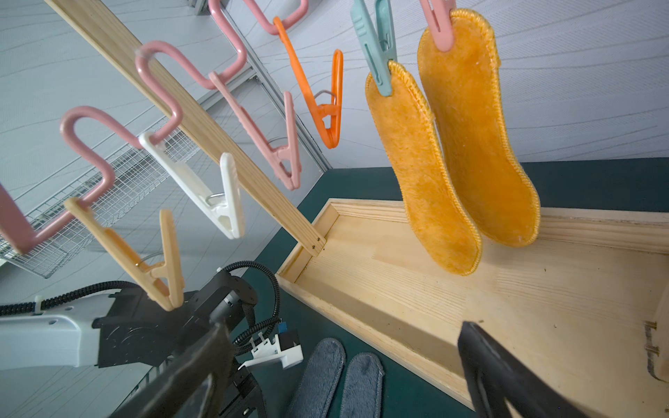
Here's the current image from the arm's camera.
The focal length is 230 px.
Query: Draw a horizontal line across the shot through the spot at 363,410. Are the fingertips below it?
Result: no
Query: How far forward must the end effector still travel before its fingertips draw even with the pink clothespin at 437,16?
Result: 5.5 inches
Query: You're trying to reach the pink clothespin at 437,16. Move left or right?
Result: right
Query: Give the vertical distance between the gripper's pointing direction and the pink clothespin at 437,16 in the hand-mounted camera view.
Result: up: 4.9 inches
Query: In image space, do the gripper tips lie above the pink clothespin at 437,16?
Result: no
